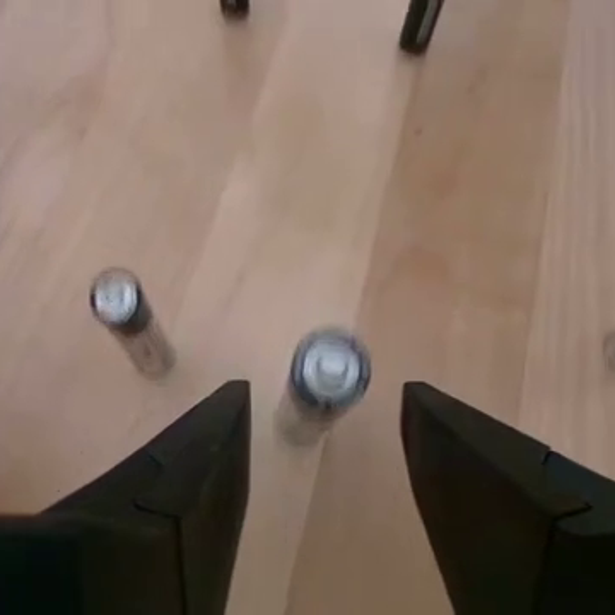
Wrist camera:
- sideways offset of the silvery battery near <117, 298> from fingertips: Left by 4.2 centimetres.
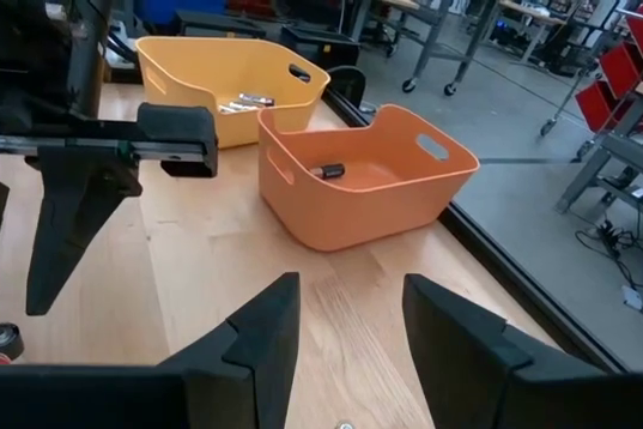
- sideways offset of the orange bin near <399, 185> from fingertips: Right by 5.5 centimetres.
